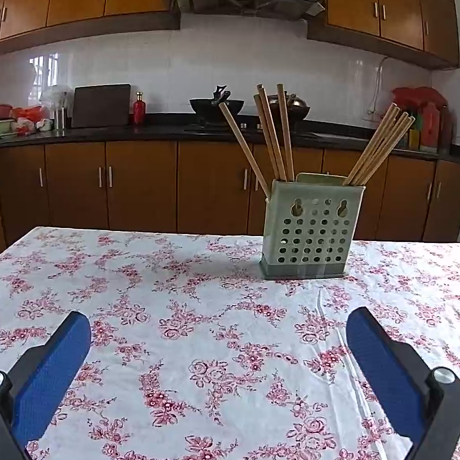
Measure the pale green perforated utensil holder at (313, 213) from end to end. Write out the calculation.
Physical size ≈ 15.4 cm
Edges: (306, 278), (318, 174)
Apparent size = √((318 - 306)² + (278 - 174)²) = 105 px
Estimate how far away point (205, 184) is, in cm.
155.0
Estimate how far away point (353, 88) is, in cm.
191.2
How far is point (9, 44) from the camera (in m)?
1.534
